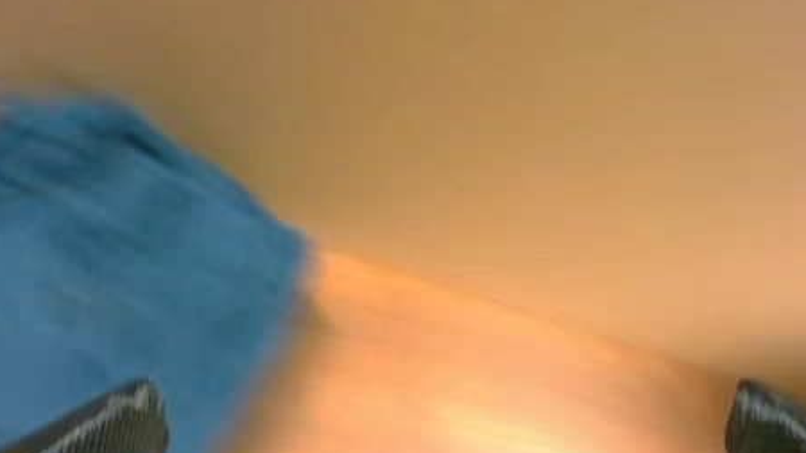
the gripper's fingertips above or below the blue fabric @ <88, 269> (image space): below
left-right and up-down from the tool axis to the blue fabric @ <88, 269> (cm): 24 to the left, 14 down
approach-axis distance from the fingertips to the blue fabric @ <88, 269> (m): 0.26
